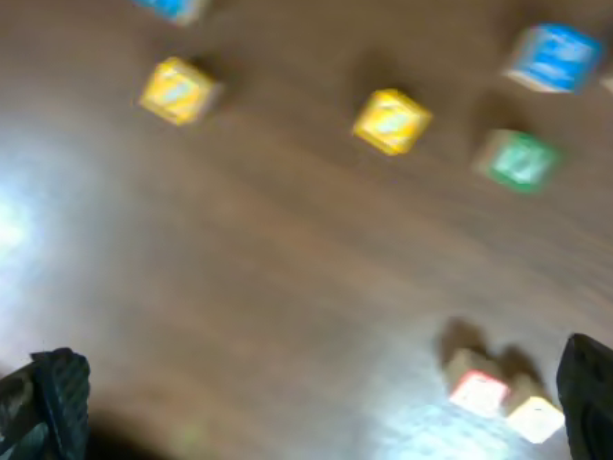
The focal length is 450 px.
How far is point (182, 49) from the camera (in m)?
0.306
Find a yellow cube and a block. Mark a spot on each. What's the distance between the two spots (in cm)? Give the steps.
Yellow cube: pixel (390, 126), depth ≈ 27.8 cm
Block: pixel (517, 160), depth ≈ 27.5 cm
Gap across the image ≈ 8.1 cm
Depth gap = 27.8 − 27.5 = 0.3 cm
Total distance = √(gap across the image² + depth gap²) = √(8.1² + 0.3²) = 8.1 cm
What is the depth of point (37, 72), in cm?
31.9
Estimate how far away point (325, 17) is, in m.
0.294
